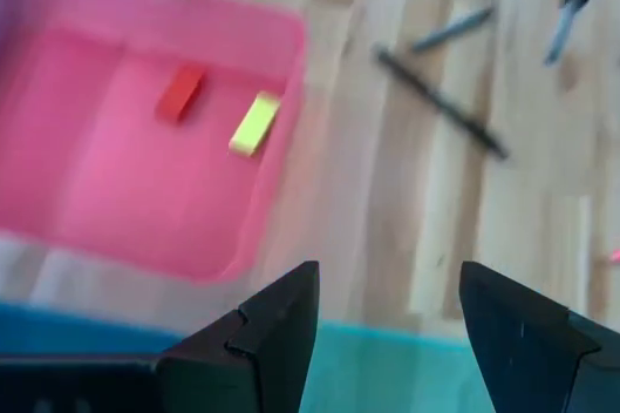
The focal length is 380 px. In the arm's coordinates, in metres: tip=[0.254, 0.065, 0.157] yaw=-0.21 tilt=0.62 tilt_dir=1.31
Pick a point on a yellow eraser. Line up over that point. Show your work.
Yellow eraser: pixel (251, 130)
Where the gripper would land: (369, 305)
Gap right in the picture ≈ -0.093 m
Gap up in the picture ≈ 0.133 m
Picture right, in the arm's axes = (cos(yaw), sin(yaw)) = (cos(-0.21), sin(-0.21)) = (0.978, -0.208)
Picture up, in the arm's axes = (-sin(yaw), cos(yaw)) = (0.208, 0.978)
Move = gap right × picture right + gap up × picture up = -0.093 × (0.978, -0.208) + 0.133 × (0.208, 0.978) = (-0.063, 0.149) m
Target = tip + move = (0.254, 0.065) + (-0.063, 0.149) = (0.191, 0.214) m
Length of the move = √((-0.063)² + 0.149²) = 0.162 m
Lined up to begin with (within 0.02 m)? 0.162 ≥ 0.02, so no
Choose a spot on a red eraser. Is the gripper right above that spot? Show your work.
Red eraser: pixel (178, 97)
Where the gripper would land: (369, 305)
Gap right in the picture ≈ -0.153 m
Gap up in the picture ≈ 0.160 m
Picture right, in the arm's axes = (cos(yaw), sin(yaw)) = (cos(-0.21), sin(-0.21)) = (0.978, -0.208)
Picture up, in the arm's axes = (-sin(yaw), cos(yaw)) = (0.208, 0.978)
Move = gap right × picture right + gap up × picture up = -0.153 × (0.978, -0.208) + 0.160 × (0.208, 0.978) = (-0.116, 0.188) m
Target = tip + move = (0.254, 0.065) + (-0.116, 0.188) = (0.138, 0.253) m
Length of the move = √((-0.116)² + 0.188²) = 0.221 m
Lined up (within 0.02 m)? 0.221 ≥ 0.02, so no
